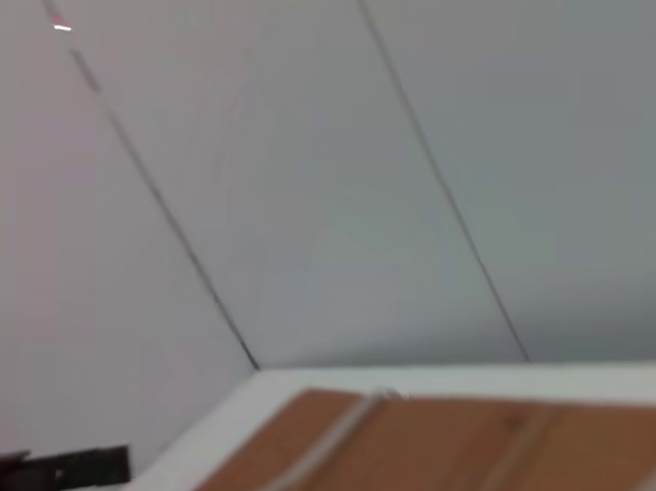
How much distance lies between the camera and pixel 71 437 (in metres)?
0.936

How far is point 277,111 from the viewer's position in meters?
0.850

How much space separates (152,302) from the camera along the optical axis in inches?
39.46

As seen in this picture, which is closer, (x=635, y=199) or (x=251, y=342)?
(x=635, y=199)

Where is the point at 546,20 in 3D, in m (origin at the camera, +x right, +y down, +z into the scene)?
(0.186, -0.192, 0.633)

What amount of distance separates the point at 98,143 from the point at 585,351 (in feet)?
2.110

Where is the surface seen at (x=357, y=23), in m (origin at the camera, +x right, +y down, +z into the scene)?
(0.030, -0.224, 0.750)

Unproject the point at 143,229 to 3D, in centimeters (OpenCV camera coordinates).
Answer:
(-24.6, -2.2, 99.3)

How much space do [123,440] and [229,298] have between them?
0.752 ft

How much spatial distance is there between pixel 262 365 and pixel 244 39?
476 mm

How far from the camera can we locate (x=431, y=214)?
80.5 centimetres

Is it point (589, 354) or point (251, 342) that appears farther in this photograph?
point (251, 342)

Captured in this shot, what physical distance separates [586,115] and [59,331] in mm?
670

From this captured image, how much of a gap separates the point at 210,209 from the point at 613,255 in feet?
1.687

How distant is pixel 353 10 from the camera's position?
745mm

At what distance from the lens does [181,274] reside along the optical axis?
1.021 m

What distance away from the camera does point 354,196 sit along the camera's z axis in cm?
84.7

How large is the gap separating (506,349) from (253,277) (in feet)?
1.162

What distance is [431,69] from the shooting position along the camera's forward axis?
2.376 feet

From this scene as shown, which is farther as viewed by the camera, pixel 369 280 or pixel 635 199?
pixel 369 280

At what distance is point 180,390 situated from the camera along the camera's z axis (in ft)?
3.372
